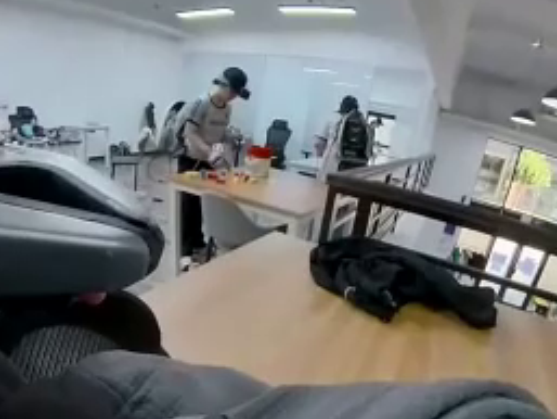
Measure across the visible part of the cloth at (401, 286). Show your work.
Physical span: about 57.4 cm
Edge pixels: (310, 256), (495, 318)
Span in pixels = sqrt((495 - 310)^2 + (318 - 256)^2) = 195 px
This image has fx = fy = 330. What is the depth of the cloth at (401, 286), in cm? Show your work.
Depth = focal length * physical span / span in pixels = 330 * 57.4 / 195 = 97.1 cm
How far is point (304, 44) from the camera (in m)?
5.277
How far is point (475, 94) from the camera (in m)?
5.903
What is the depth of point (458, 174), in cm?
673.5
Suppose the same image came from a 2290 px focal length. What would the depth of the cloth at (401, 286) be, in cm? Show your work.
Depth = focal length * physical span / span in pixels = 2290 * 57.4 / 195 = 674.1 cm
